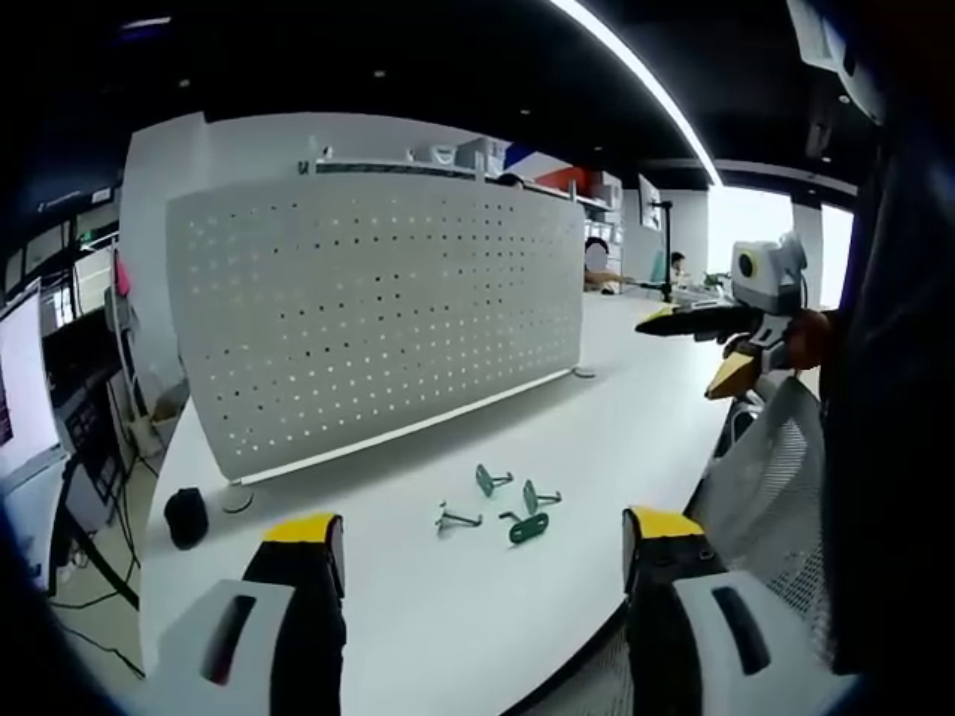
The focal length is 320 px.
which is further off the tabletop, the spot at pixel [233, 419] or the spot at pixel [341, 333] spot at pixel [341, 333]
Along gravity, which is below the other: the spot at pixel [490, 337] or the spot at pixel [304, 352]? spot at pixel [490, 337]
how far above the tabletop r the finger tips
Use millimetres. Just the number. 167
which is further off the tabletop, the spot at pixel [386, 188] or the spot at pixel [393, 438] spot at pixel [386, 188]
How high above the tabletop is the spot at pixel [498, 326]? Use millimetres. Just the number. 136
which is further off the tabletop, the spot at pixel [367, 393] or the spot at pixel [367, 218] spot at pixel [367, 218]
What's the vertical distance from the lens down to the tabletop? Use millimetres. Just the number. 258
